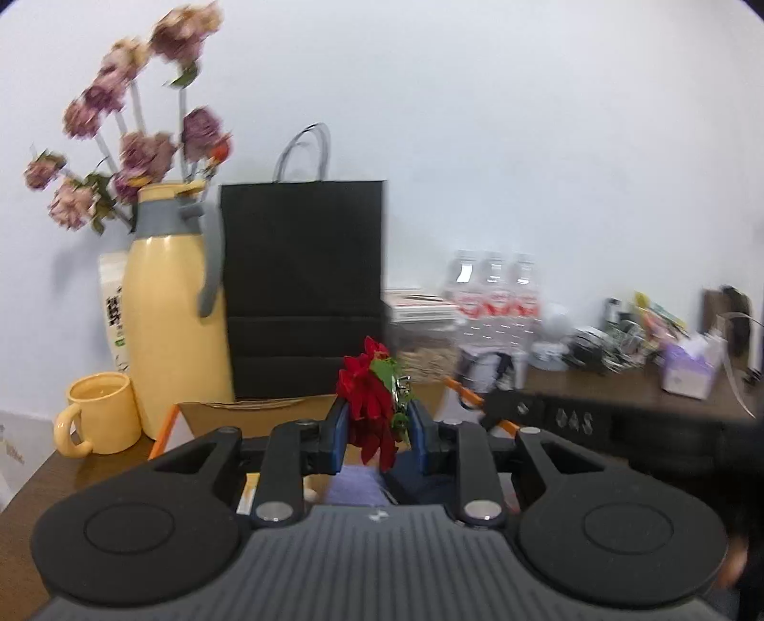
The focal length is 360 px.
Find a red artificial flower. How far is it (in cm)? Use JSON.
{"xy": [370, 396], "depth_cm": 12.8}
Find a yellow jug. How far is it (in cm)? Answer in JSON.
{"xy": [176, 311], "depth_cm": 34.9}
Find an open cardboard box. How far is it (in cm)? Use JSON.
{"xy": [249, 410], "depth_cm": 36.1}
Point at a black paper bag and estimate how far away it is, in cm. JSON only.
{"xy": [302, 286], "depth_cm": 51.0}
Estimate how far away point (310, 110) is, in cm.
54.7
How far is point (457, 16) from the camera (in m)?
0.525
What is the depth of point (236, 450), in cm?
8.7
